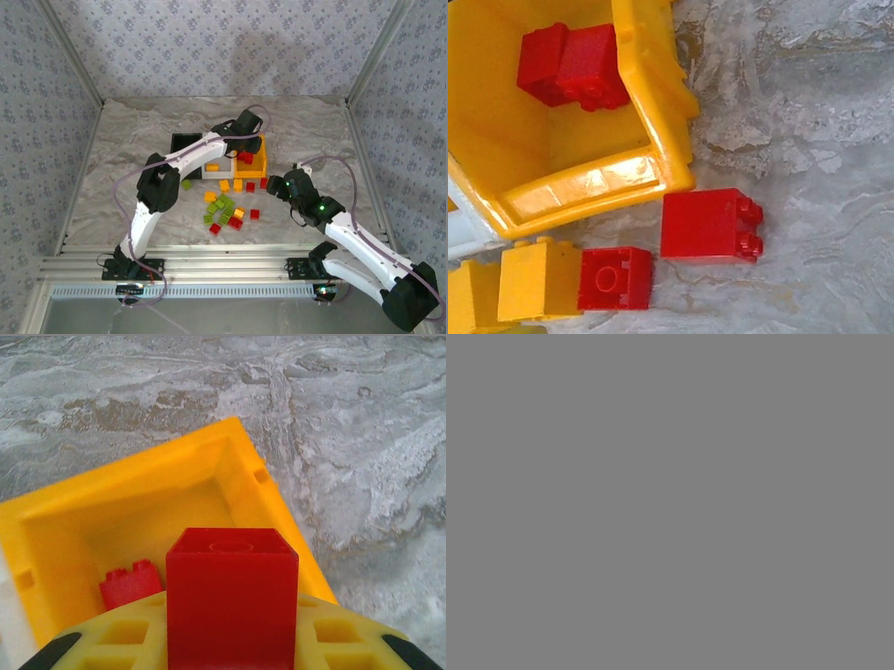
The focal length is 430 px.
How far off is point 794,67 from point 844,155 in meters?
0.060

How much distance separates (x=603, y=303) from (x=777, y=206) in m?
0.102

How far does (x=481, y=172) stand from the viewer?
0.798 feet

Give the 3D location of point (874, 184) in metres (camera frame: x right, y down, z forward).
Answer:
(0.098, 0.008, 0.197)

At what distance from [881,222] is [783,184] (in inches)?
2.05

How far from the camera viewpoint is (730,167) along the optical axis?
23.7cm

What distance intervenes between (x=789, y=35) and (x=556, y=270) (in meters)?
0.186

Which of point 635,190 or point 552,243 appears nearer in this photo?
point 635,190

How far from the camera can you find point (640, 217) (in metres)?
0.255

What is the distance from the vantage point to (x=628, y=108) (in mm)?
279

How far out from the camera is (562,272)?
0.245m

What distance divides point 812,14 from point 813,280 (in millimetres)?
149

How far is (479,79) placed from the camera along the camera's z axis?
262 mm

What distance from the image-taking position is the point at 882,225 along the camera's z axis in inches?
7.49

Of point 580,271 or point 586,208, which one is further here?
point 580,271

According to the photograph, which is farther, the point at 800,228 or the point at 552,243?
the point at 552,243

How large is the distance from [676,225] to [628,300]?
0.045 metres

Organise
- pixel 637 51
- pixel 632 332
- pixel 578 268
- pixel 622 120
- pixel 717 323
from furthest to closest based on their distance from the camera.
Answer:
pixel 622 120, pixel 578 268, pixel 632 332, pixel 717 323, pixel 637 51

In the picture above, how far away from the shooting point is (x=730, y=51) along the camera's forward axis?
26.1 cm

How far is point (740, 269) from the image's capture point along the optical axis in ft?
0.710

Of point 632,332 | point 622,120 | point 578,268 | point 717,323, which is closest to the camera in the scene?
point 717,323

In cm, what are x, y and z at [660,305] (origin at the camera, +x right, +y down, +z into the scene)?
(-0.5, 7.4, 23.1)

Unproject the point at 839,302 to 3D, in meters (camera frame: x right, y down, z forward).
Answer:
(0.077, 0.062, 0.189)
